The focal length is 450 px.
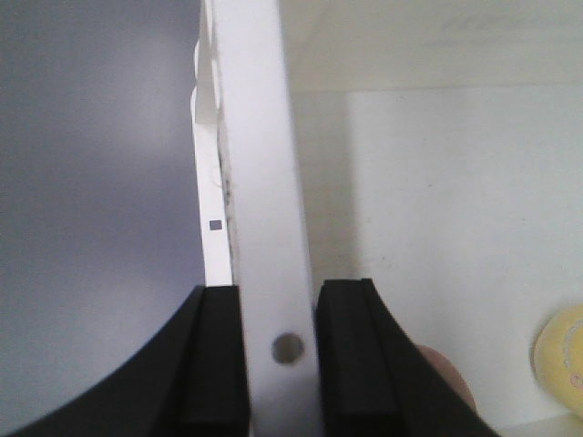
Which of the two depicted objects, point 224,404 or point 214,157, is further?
point 214,157

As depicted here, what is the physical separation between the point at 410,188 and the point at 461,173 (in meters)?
0.04

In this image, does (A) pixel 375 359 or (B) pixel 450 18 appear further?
(B) pixel 450 18

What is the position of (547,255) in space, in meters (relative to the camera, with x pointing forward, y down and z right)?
(0.361, 0.045, 0.212)

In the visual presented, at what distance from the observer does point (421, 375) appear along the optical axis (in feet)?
0.25

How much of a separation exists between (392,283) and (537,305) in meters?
0.12

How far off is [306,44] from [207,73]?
0.214 feet

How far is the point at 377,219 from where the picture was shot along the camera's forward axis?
34.3 cm

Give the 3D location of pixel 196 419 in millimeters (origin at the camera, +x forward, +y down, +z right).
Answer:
(71, 35, -13)

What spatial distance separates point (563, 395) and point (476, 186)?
0.16m

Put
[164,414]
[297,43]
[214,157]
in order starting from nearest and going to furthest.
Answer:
[164,414]
[297,43]
[214,157]

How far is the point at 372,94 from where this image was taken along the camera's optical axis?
353mm

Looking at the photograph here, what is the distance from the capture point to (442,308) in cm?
33.9

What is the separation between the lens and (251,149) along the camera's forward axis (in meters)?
0.09

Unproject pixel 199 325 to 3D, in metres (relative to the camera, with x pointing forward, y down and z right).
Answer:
(0.093, 0.026, -0.017)

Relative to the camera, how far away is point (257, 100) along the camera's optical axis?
3.69 inches

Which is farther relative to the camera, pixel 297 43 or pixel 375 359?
pixel 297 43

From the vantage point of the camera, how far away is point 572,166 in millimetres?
378

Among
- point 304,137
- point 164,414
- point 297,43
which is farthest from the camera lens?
point 304,137

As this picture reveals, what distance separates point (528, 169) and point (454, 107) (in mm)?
79

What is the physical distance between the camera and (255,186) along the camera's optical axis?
92 millimetres

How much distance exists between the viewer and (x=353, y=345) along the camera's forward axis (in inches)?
3.24

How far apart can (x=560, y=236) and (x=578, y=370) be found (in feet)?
0.37
